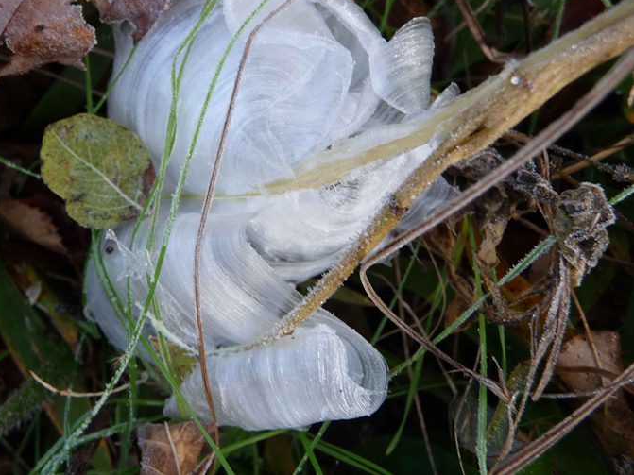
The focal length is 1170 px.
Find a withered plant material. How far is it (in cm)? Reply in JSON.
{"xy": [582, 228], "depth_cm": 19.6}
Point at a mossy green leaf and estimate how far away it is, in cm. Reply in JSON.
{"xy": [94, 169], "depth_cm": 21.5}
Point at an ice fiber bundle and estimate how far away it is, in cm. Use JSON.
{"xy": [264, 186], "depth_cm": 19.8}
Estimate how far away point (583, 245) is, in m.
0.198
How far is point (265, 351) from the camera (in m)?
0.202
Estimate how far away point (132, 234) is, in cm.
21.4
